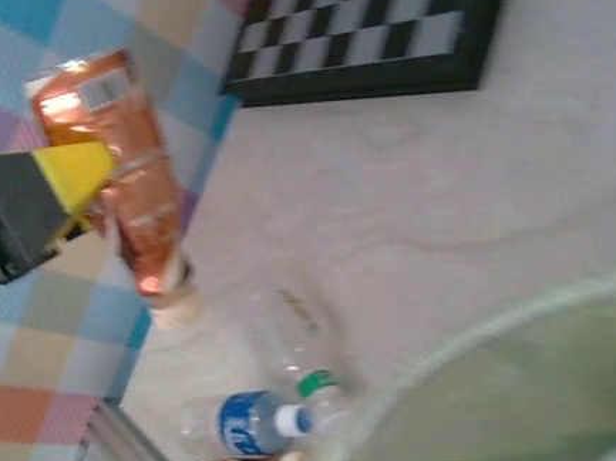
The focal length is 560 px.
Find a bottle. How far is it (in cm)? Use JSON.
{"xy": [246, 424], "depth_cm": 54.7}
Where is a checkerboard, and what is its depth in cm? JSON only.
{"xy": [360, 19], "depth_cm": 59.5}
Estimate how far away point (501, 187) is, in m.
0.481
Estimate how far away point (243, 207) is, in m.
0.728
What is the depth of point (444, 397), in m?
0.200
